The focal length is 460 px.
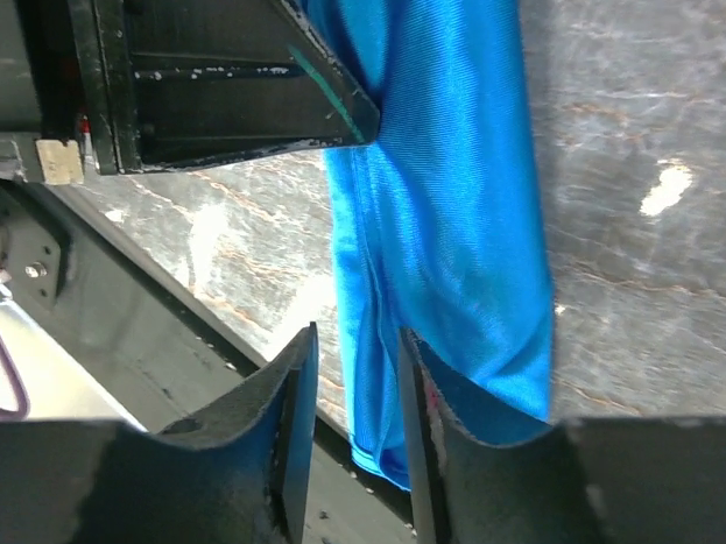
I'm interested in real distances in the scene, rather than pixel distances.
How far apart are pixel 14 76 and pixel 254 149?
0.059m

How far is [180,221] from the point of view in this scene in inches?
9.22

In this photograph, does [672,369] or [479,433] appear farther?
[672,369]

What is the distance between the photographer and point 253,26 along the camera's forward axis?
0.117 metres

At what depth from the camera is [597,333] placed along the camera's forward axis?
15.8cm

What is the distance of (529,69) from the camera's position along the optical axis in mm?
138

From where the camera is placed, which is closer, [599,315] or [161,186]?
[599,315]

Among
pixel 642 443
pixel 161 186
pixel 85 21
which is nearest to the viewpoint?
pixel 642 443

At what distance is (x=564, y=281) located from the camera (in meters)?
0.156

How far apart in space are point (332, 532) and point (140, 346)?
16.7 cm

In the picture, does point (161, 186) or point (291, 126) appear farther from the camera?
point (161, 186)

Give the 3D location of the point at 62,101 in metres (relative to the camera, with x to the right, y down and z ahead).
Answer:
(-0.063, -0.036, 0.095)

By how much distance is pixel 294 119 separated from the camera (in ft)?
0.448

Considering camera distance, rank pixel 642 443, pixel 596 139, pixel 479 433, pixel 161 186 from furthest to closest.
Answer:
pixel 161 186 → pixel 596 139 → pixel 479 433 → pixel 642 443

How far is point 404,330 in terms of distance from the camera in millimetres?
140

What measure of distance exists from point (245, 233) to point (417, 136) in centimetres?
10.1

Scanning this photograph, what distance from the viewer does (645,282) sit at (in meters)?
0.145

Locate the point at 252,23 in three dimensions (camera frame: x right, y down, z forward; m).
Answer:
(-0.029, -0.064, 0.117)

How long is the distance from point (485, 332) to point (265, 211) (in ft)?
0.357

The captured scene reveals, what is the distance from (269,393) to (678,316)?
0.131m

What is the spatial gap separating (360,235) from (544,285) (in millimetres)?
70

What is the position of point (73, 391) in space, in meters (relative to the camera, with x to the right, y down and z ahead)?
(-0.229, 0.095, 0.358)

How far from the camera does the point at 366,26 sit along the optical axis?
0.148 meters
